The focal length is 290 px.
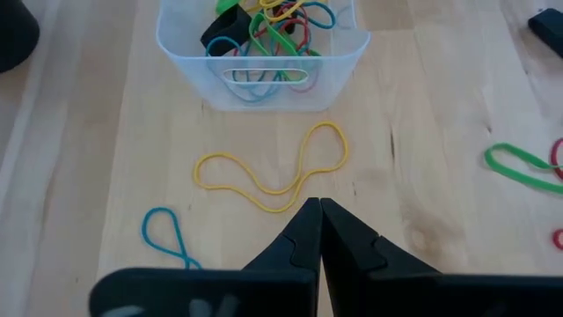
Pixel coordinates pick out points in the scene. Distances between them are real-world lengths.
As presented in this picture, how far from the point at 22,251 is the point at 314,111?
260mm

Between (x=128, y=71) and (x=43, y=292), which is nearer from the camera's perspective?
(x=43, y=292)

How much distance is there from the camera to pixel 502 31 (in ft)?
0.930

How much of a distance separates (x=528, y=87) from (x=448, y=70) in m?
0.074

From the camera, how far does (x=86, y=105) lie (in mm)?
260

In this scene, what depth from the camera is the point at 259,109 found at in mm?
256

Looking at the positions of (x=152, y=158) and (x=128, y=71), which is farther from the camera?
(x=128, y=71)

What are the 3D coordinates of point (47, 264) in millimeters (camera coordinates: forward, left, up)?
(216, 181, -79)

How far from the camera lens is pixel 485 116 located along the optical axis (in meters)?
0.253

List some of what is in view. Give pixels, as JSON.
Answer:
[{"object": "yellow band", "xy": [274, 194]}, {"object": "blue band", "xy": [167, 233]}, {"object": "bin", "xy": [263, 76]}]

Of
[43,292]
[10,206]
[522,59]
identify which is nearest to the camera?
[43,292]

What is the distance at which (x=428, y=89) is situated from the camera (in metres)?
0.262

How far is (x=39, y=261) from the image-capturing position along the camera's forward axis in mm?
217

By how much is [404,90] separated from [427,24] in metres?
0.085

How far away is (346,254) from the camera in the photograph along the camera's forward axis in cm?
6.9

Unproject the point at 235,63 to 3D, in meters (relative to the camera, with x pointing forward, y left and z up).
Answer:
(0.181, 0.031, 0.062)

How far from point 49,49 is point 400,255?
36.3cm

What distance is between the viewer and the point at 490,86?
263mm
